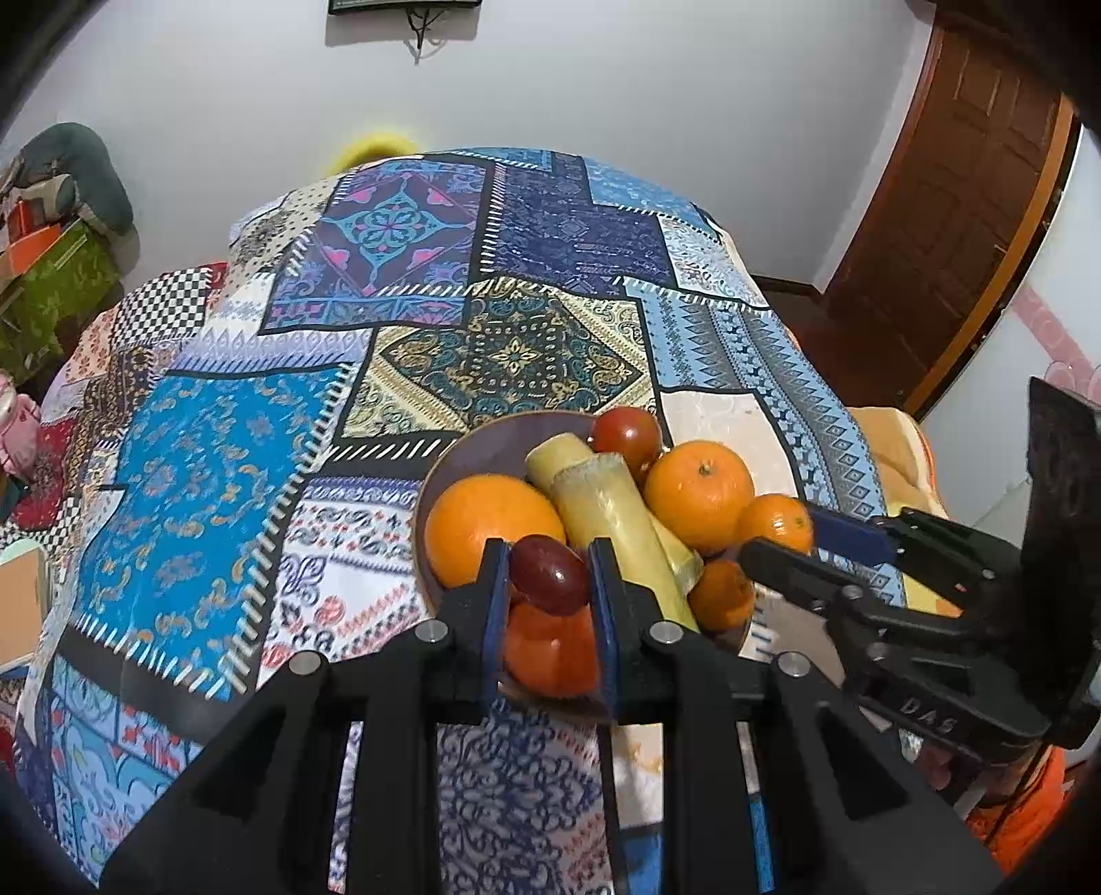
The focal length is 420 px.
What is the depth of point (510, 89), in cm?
89.0
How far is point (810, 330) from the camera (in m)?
1.695
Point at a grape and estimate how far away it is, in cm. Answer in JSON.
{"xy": [549, 575], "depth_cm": 10.8}
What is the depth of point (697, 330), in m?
0.386
